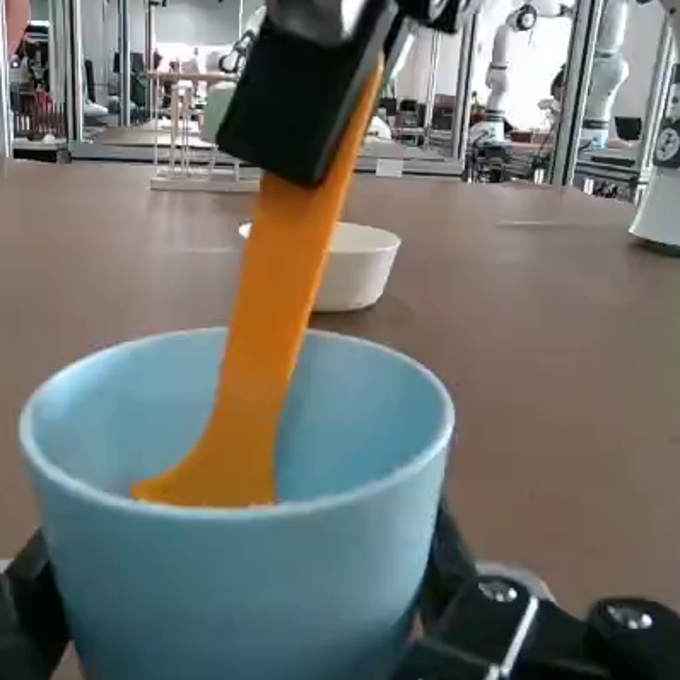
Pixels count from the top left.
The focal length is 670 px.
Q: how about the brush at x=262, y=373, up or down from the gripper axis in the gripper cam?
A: up
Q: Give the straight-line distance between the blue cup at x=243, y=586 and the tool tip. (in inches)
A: 2.7in
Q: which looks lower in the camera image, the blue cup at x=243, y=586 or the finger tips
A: the blue cup at x=243, y=586
